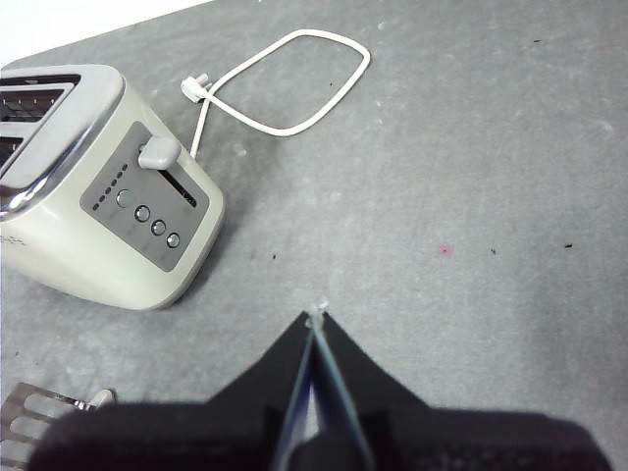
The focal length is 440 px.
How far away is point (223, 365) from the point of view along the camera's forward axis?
0.381 meters

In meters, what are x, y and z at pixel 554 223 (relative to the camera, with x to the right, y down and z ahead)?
(0.182, -0.009, 0.348)

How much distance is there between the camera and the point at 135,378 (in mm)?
403

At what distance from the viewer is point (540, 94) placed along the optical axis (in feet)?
1.377

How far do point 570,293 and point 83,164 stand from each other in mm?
355

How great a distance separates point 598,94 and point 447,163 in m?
0.143

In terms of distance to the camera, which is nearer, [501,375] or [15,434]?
[501,375]

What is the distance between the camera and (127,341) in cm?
42.9

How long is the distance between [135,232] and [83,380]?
17.3 centimetres

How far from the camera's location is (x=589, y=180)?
0.357 m

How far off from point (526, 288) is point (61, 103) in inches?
14.88

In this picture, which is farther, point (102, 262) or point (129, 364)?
point (129, 364)

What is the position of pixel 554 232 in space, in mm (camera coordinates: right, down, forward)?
(180, -2, 344)

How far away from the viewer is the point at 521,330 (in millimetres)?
314

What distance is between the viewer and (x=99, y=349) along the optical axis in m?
0.436

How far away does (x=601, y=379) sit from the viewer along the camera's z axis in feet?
0.927
